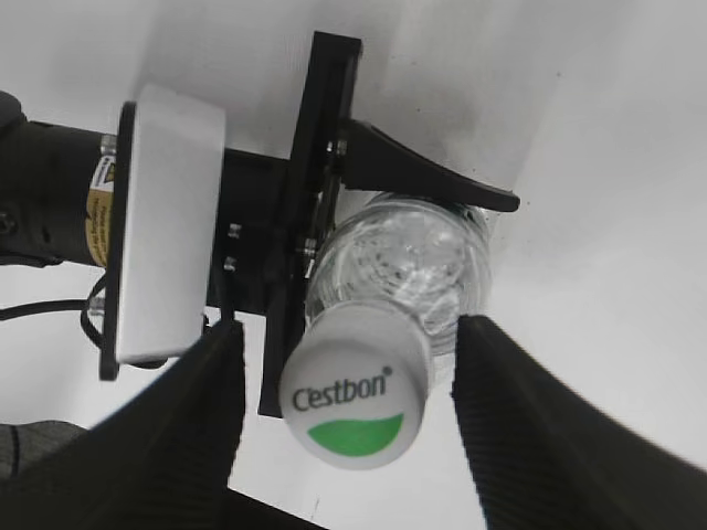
Q1. If you crop this photo a little at a time from the bottom edge, which of the white cap near (355,387) or the bottle near (403,260) gets cut off first?
A1. the white cap

Q2. With y pointing up, when moving the mouse from the bottle near (403,260) to the white cap near (355,387), is the vertical offset positive or negative?
A2. negative

